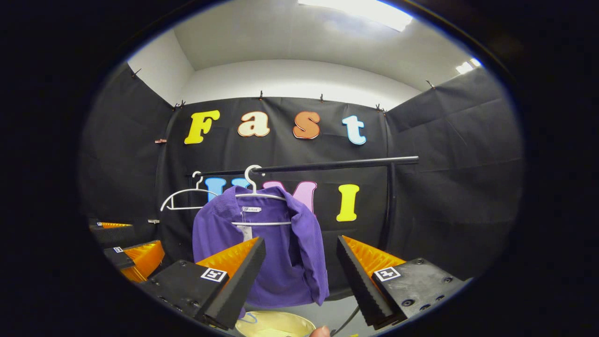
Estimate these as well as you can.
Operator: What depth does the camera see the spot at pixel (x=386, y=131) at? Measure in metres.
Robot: 1.134 metres
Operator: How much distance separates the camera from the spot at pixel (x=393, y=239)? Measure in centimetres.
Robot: 90.4 centimetres
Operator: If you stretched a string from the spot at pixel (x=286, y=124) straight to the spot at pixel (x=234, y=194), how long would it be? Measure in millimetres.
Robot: 792 millimetres
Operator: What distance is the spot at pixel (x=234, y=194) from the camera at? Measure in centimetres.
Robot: 37.4 centimetres
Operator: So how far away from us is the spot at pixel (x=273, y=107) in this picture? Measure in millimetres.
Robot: 1035 millimetres
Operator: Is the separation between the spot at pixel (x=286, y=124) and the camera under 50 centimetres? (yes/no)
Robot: No
